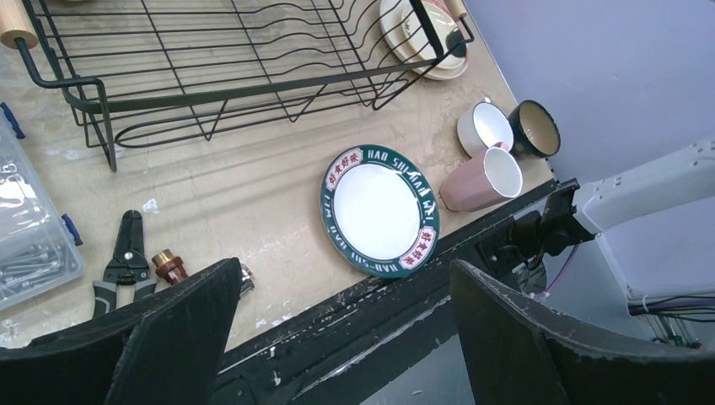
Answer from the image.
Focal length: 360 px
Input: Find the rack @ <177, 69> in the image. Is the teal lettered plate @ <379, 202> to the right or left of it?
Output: Right
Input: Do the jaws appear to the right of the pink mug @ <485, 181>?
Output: No
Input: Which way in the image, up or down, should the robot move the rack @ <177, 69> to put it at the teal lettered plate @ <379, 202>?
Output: Down
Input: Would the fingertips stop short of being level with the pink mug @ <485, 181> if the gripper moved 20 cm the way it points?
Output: Yes
